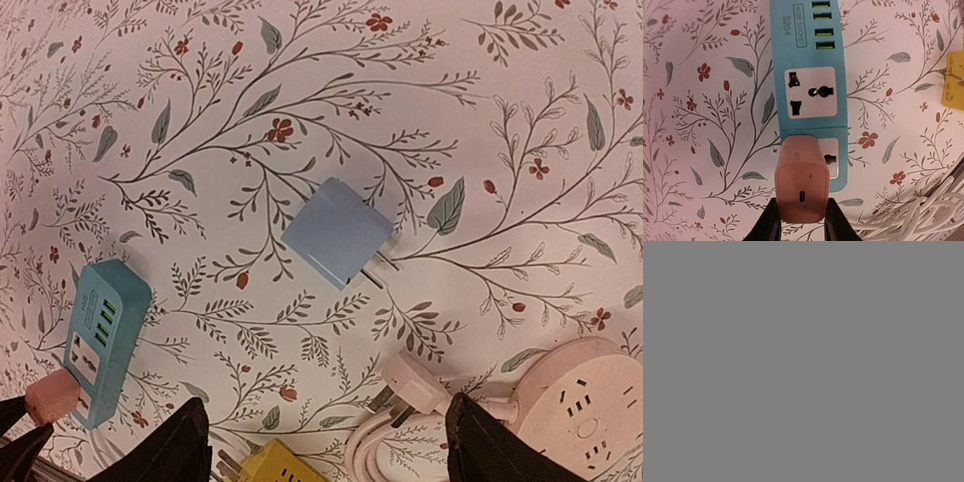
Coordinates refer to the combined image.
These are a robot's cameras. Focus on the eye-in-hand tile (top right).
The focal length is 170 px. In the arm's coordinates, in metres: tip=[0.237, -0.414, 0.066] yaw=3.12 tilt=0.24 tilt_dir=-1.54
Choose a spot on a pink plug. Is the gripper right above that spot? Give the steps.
Pink plug: pixel (802, 185)
Where the gripper would land: (802, 206)
Error right in the picture ≈ 0.000 m
Error up in the picture ≈ 0.021 m
Picture right, in the arm's axes = (cos(yaw), sin(yaw)) = (cos(3.12), sin(3.12)) = (-1.000, 0.022)
Picture up, in the arm's axes = (-sin(yaw), cos(yaw)) = (-0.022, -1.000)
Move = error right × picture right + error up × picture up = 0.000 × (-1.000, 0.022) + 0.021 × (-0.022, -1.000) = (0.000, -0.021) m
Goal = tip + move = (0.237, -0.414) + (0.000, -0.021) = (0.237, -0.435) m
Distance to move = √(0.000² + (-0.021)²) = 0.021 m
Lined up (within 0.02 m)? 0.021 ≥ 0.02, so no
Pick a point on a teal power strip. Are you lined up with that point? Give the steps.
Teal power strip: pixel (808, 75)
Where the gripper would land: (802, 206)
Error right in the picture ≈ 0.003 m
Error up in the picture ≈ 0.076 m
Picture right, in the arm's axes = (cos(yaw), sin(yaw)) = (cos(3.12), sin(3.12)) = (-1.000, 0.022)
Picture up, in the arm's axes = (-sin(yaw), cos(yaw)) = (-0.022, -1.000)
Move = error right × picture right + error up × picture up = 0.003 × (-1.000, 0.022) + 0.076 × (-0.022, -1.000) = (-0.005, -0.076) m
Goal = tip + move = (0.237, -0.414) + (-0.005, -0.076) = (0.232, -0.490) m
Distance to move = √((-0.005)² + (-0.076)²) = 0.076 m
Lined up (within 0.02 m)? 0.076 ≥ 0.02, so no
